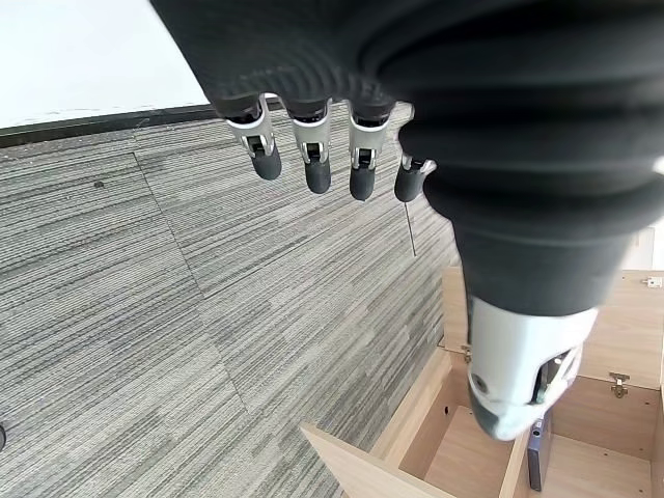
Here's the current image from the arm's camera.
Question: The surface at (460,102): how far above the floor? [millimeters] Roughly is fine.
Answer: about 618 millimeters

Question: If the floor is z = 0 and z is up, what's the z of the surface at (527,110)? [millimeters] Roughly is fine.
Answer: about 627 millimeters

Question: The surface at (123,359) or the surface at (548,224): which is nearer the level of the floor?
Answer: the surface at (123,359)

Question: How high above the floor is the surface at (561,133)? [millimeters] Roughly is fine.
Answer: about 632 millimeters

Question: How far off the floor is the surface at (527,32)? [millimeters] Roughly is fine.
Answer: about 628 millimeters

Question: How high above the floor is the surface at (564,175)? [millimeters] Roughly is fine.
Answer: about 632 millimeters

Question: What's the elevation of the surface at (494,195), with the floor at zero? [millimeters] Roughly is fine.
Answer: about 622 millimeters

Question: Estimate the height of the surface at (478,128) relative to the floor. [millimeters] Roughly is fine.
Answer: about 621 millimeters

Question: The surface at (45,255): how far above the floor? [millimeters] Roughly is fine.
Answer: about 0 millimeters

